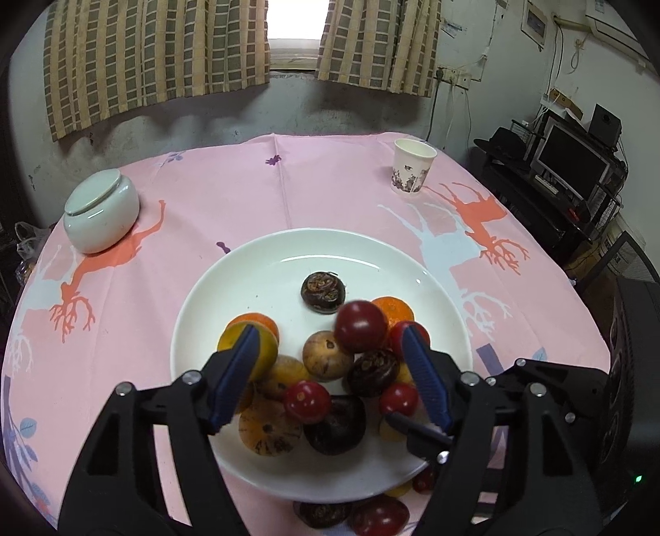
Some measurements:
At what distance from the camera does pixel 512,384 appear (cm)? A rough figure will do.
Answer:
11 cm
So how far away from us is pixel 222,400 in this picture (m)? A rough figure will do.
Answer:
0.07 m
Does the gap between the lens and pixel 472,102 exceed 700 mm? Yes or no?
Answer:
Yes
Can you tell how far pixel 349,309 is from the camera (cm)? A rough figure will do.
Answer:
17 cm
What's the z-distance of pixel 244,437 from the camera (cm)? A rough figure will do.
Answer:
13 cm
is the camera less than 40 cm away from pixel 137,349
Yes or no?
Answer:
Yes
